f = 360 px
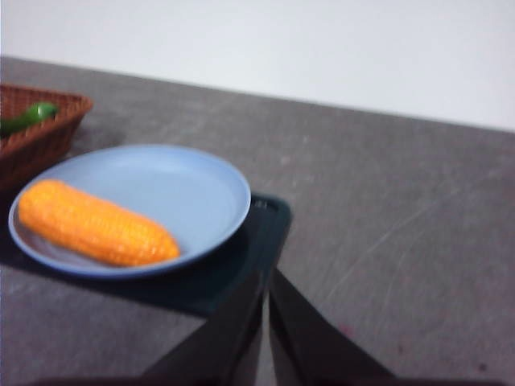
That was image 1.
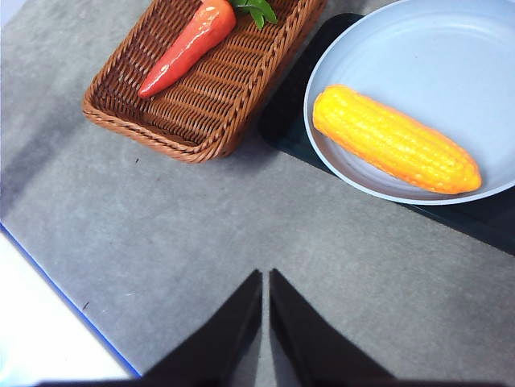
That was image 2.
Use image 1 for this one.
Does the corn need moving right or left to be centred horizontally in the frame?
right
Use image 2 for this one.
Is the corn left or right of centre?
right
